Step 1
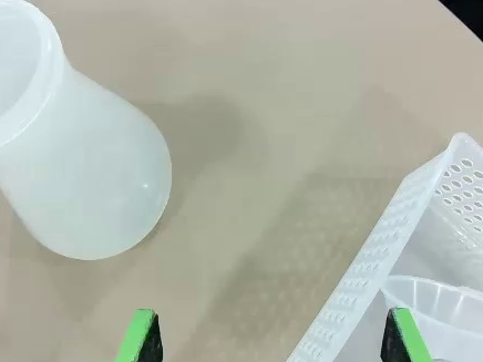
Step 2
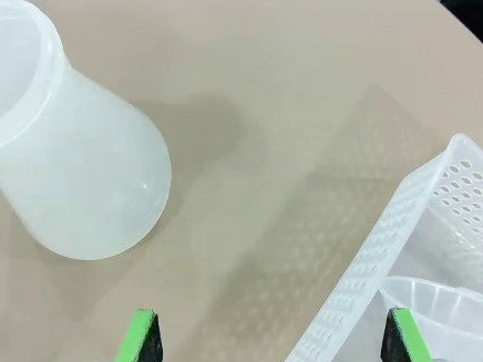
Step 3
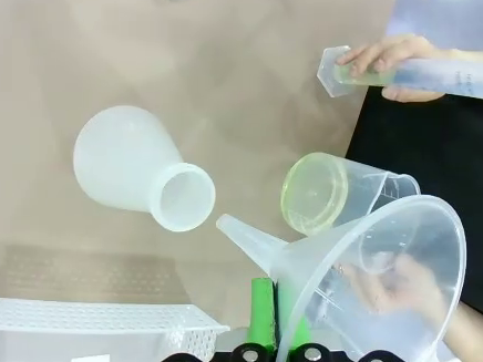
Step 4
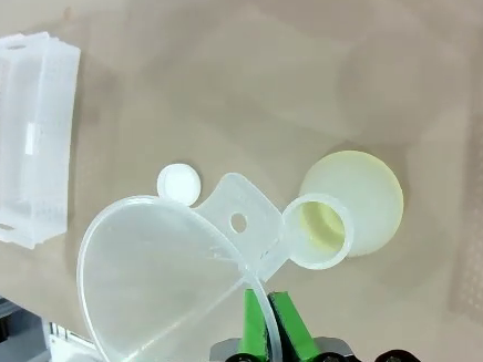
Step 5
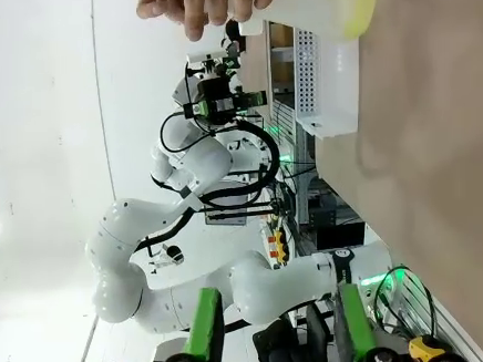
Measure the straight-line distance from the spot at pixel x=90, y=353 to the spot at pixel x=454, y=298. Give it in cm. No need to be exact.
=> 312 cm
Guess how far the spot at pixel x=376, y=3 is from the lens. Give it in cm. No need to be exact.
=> 60 cm
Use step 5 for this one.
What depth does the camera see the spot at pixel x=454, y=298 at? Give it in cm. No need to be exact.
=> 45 cm
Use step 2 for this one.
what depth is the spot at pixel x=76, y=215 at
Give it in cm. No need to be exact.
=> 18 cm
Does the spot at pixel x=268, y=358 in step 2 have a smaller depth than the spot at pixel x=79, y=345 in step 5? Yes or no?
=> yes
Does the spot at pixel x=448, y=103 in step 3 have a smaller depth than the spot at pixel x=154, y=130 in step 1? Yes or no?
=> no
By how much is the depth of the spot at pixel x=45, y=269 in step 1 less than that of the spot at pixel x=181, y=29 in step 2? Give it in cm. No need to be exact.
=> 5 cm
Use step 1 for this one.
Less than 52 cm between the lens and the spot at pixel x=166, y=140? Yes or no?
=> yes
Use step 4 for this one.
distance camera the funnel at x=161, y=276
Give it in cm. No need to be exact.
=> 19 cm
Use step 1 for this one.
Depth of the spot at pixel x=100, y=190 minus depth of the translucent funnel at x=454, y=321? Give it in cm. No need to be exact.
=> -9 cm
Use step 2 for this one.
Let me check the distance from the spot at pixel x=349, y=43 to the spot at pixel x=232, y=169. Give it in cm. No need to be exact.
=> 14 cm
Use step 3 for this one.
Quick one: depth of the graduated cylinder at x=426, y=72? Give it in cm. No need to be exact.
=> 40 cm
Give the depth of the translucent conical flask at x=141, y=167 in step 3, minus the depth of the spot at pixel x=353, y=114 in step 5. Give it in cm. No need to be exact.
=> -44 cm
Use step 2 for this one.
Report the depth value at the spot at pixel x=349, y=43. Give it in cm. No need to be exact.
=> 31 cm
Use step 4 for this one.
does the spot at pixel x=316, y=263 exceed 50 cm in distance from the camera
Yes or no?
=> no
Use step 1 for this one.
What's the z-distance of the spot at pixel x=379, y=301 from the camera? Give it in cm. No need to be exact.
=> 27 cm
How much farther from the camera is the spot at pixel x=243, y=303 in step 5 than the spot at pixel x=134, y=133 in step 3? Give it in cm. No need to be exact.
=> 52 cm
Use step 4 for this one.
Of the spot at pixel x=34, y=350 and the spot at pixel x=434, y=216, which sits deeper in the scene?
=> the spot at pixel x=34, y=350
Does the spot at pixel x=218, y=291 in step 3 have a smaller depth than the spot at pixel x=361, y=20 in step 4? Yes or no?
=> no
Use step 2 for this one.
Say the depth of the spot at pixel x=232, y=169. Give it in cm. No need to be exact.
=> 27 cm
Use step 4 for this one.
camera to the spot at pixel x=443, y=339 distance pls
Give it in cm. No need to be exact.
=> 36 cm
